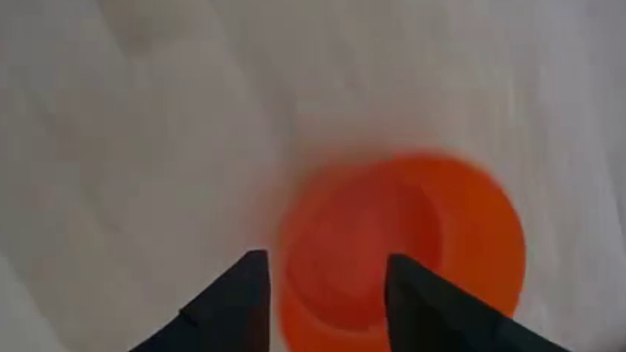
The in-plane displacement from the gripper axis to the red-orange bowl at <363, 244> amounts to 3 centimetres right and 6 centimetres down.
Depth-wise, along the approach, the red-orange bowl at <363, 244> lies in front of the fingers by 13 centimetres.
